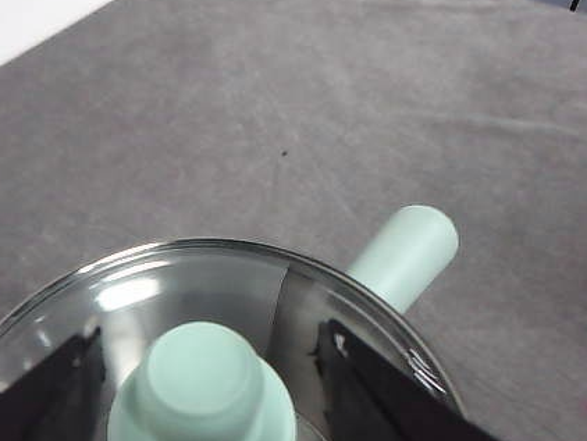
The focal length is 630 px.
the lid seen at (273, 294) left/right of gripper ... right
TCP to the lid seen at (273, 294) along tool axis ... 0.103 m
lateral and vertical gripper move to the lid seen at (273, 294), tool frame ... 0.022 m to the right, 0.048 m down
